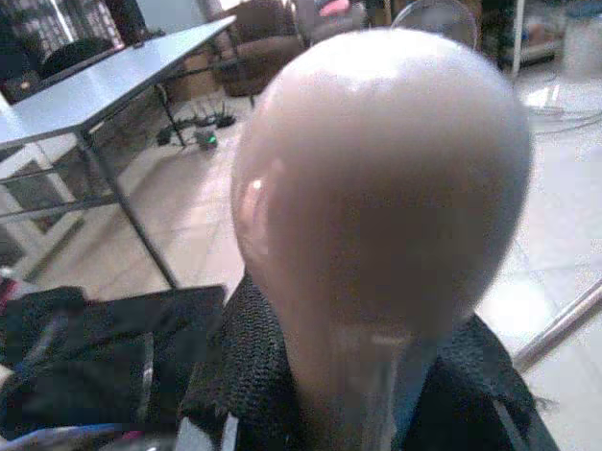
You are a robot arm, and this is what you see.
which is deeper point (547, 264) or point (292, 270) point (547, 264)
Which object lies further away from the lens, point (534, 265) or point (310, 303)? point (534, 265)
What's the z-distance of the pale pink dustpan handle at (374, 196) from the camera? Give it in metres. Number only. 0.056
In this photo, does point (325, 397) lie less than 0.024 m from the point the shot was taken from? No.
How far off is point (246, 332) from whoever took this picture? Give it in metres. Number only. 0.063
